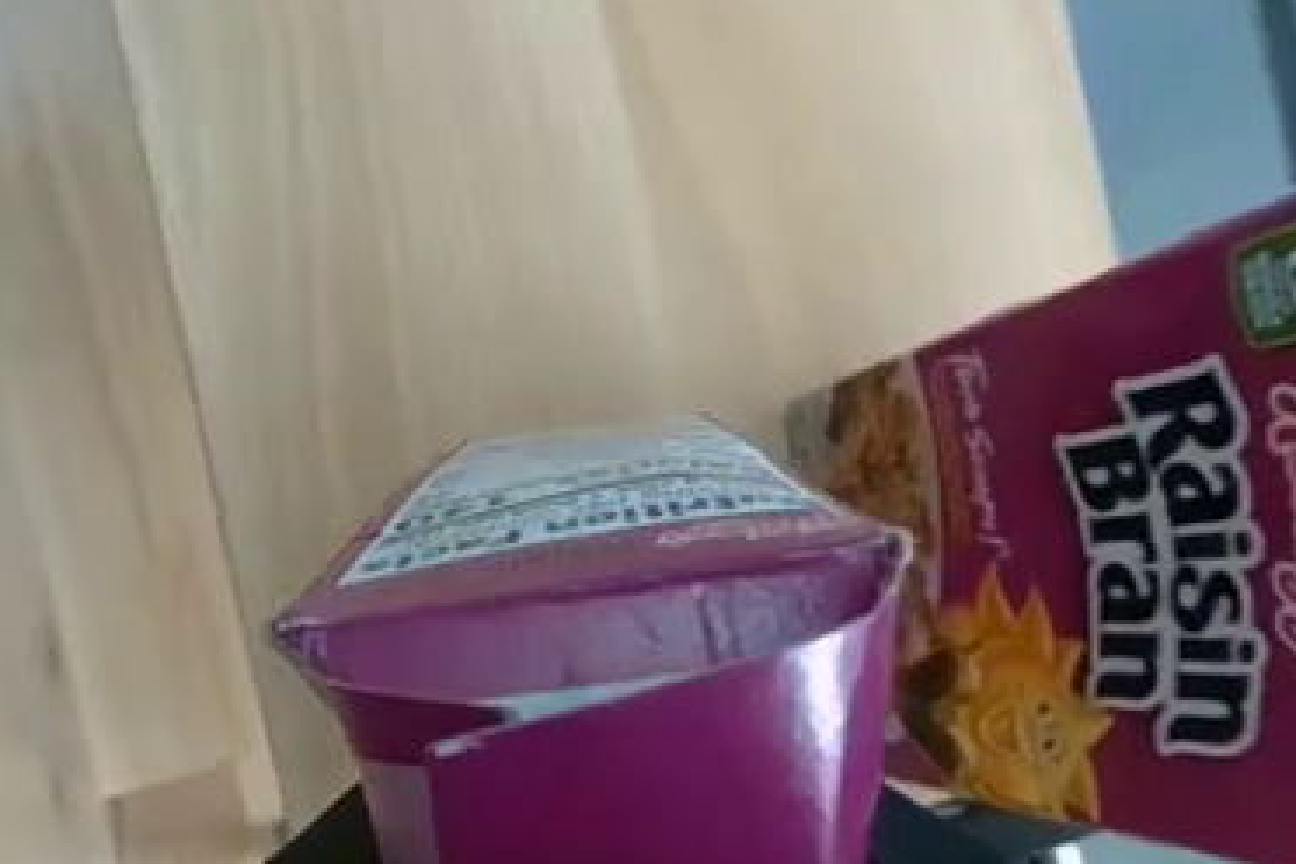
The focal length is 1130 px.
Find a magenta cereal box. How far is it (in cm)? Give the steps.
Pixel: (1235, 468)
Endpoints: (1200, 235), (1200, 848)
Size in pixels = 848 - 235 = 613 px
Physical size ~ 7.2 cm
Depth = focal length * physical size / size in pixels = 1130 * 7.2 / 613 = 13.3 cm
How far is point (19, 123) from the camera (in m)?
0.324
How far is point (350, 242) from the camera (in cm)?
20.0
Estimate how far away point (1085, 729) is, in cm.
15.3
